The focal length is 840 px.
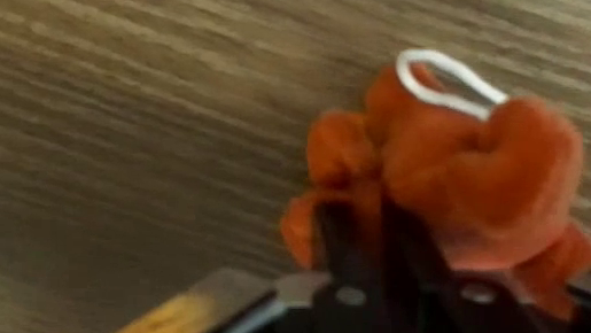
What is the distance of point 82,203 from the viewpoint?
20.2cm

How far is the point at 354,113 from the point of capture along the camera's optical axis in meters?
0.198

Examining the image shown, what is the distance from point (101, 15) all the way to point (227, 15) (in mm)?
29

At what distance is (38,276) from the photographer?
0.674 feet

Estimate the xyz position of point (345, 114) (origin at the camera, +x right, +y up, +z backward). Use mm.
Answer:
(11, 11, -186)

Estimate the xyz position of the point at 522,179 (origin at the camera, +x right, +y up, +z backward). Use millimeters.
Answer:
(38, -2, -146)

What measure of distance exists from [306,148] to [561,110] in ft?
0.204

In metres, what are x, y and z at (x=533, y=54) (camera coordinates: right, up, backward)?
(0.054, 0.026, -0.198)

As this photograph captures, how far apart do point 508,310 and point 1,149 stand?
12.9 centimetres

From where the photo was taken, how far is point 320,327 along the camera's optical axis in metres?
0.112

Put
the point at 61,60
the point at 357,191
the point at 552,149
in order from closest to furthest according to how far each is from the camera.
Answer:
the point at 552,149, the point at 357,191, the point at 61,60

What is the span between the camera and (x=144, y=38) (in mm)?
193

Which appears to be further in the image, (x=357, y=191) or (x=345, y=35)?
(x=345, y=35)

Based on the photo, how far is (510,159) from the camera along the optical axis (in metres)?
0.148

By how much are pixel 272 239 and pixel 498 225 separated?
0.073 meters

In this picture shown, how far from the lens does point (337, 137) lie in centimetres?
17.9

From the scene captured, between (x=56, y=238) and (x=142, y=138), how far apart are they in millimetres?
33

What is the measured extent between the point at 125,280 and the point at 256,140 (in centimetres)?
4.8

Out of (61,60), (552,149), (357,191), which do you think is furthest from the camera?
(61,60)

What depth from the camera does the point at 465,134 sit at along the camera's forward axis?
163 mm

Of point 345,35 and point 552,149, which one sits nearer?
point 552,149

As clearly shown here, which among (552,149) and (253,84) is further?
(253,84)

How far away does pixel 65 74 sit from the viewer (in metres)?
0.194
